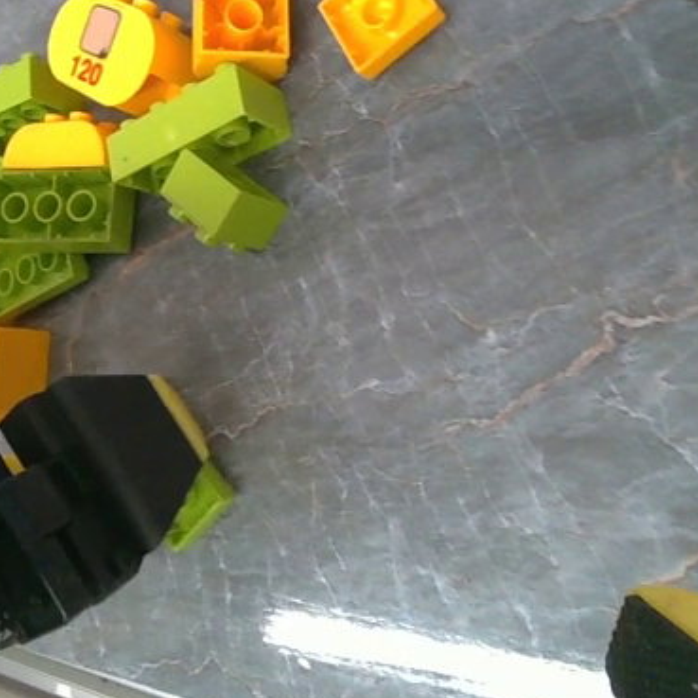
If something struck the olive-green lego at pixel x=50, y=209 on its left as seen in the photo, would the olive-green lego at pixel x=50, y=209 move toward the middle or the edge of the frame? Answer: the middle
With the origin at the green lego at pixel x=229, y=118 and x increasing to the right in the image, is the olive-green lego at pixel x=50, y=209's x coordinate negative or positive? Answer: negative
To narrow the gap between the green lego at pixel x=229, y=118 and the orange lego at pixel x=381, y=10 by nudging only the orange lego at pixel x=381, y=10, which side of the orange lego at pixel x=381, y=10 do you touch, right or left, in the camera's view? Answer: right
